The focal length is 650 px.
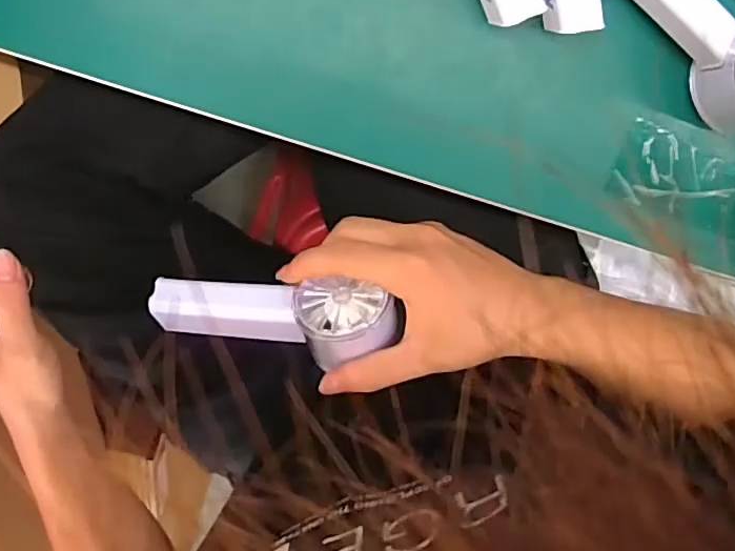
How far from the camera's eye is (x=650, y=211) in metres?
0.355

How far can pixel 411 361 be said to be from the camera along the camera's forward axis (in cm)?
34.7

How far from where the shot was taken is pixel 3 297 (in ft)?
0.981

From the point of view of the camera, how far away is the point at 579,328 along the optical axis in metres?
0.370

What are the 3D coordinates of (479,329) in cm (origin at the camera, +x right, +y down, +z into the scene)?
(6.0, 3.0, 34.5)

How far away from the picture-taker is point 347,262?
347 mm

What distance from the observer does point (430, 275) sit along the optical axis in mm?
338

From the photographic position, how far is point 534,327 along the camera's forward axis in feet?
1.179

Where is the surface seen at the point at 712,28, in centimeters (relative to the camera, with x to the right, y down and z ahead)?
(18.4, -11.4, 28.3)

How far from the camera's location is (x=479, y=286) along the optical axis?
350mm

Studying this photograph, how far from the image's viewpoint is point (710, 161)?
0.348 metres
